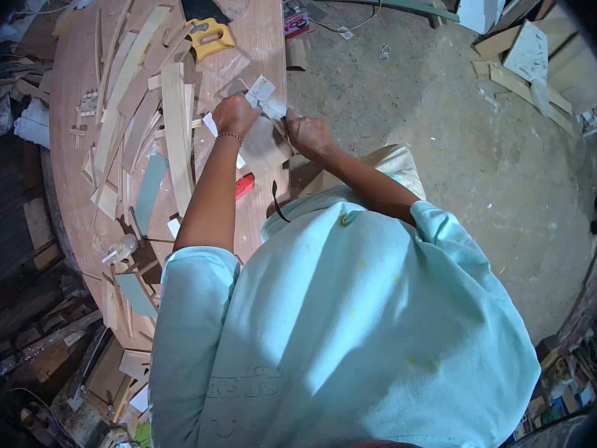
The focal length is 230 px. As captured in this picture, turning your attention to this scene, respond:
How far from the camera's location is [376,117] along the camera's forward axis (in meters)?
1.069

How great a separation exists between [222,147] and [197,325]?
254 millimetres

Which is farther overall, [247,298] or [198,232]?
[198,232]

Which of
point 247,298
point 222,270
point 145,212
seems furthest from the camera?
point 145,212

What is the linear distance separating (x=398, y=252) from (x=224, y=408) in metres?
0.204

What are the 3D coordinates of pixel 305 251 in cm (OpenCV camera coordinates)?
(0.7, 2.7, 22.5)

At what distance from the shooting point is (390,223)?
240 millimetres

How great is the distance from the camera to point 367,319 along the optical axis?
6.75 inches

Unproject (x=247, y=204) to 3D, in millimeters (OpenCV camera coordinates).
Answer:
(-120, -48, 539)

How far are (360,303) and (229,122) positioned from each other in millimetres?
336

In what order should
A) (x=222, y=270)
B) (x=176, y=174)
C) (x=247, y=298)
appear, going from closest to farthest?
(x=247, y=298)
(x=222, y=270)
(x=176, y=174)

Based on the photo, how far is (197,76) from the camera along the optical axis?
1.413 ft

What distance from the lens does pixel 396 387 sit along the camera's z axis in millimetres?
110

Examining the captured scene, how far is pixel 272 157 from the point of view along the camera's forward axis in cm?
45.3

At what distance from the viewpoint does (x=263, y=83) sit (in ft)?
1.116

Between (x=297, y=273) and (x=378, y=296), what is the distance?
3.01 inches

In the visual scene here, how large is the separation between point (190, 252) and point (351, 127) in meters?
1.116

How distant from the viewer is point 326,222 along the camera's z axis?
26.9 centimetres

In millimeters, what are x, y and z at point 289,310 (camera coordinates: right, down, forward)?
(-7, 73, 185)

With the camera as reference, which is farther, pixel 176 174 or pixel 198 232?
pixel 176 174

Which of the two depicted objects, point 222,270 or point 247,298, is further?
point 222,270

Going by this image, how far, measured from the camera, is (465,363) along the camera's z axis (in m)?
0.102

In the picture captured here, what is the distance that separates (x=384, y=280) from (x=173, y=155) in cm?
51.1
